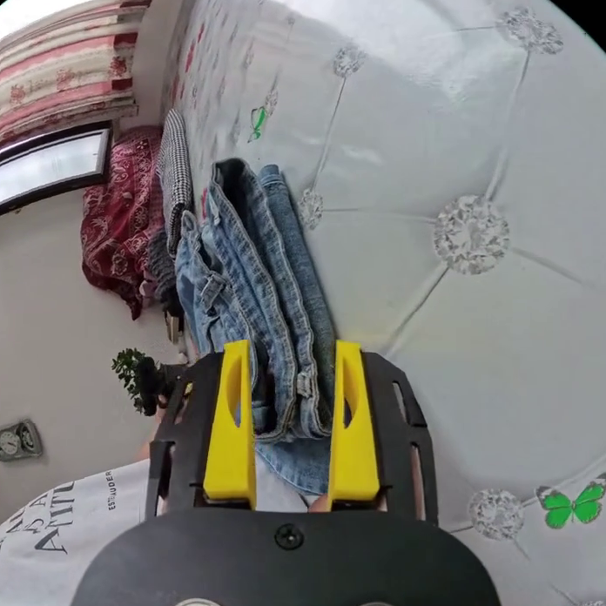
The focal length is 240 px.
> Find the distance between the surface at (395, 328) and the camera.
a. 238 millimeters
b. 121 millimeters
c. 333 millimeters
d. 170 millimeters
b. 121 millimeters
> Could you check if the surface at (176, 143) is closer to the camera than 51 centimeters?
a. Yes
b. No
b. No
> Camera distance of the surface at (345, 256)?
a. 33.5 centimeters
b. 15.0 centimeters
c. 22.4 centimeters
b. 15.0 centimeters
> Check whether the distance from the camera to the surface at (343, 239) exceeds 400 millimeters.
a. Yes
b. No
b. No
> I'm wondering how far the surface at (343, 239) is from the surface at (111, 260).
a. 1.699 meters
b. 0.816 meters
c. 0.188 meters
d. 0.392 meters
a. 1.699 meters
